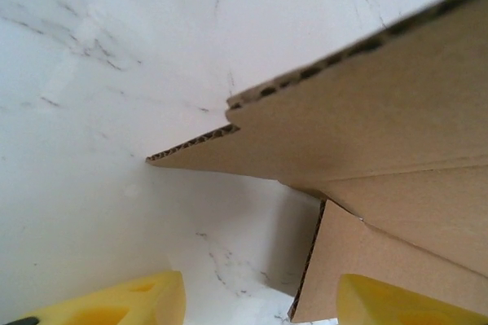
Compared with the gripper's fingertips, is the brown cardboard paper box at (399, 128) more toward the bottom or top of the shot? Top.
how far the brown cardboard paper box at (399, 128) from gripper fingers 2.5 inches.
